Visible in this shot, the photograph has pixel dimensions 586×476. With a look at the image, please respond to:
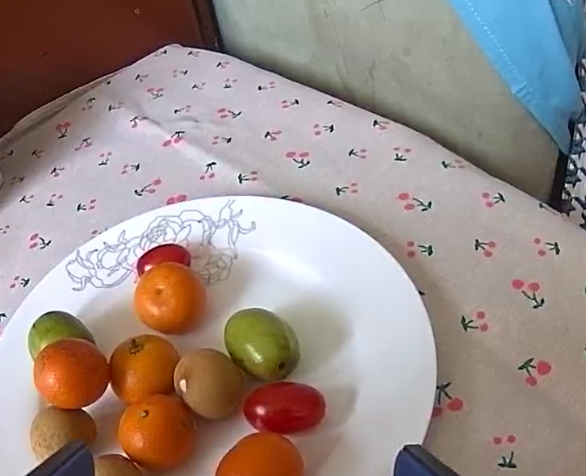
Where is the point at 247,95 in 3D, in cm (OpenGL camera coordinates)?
(-3.1, 10.3, -42.3)

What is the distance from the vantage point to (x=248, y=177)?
0.35m

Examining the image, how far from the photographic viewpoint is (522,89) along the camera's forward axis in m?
0.33

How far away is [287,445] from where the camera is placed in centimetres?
20.1

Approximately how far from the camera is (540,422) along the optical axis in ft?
0.73

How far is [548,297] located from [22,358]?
253 mm

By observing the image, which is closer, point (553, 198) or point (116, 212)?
point (116, 212)

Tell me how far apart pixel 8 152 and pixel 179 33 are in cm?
18.6

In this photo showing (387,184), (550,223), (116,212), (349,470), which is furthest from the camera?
(116,212)

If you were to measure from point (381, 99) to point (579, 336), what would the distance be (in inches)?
9.53

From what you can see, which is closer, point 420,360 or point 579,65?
point 420,360

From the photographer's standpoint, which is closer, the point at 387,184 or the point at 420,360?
the point at 420,360

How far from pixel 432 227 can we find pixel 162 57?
301mm

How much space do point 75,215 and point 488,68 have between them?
0.879ft

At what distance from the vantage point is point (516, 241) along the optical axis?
289 mm

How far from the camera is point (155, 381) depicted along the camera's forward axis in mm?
236

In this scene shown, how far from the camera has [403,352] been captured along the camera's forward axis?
24.2 cm

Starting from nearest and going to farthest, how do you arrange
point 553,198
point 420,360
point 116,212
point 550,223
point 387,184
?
1. point 420,360
2. point 550,223
3. point 387,184
4. point 116,212
5. point 553,198

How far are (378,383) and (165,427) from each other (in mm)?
87

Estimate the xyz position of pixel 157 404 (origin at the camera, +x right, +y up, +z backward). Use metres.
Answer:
(-0.052, -0.064, -0.221)

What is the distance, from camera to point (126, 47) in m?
0.49

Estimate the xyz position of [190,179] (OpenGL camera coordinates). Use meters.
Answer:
(-0.063, 0.037, -0.366)

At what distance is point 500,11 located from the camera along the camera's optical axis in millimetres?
305
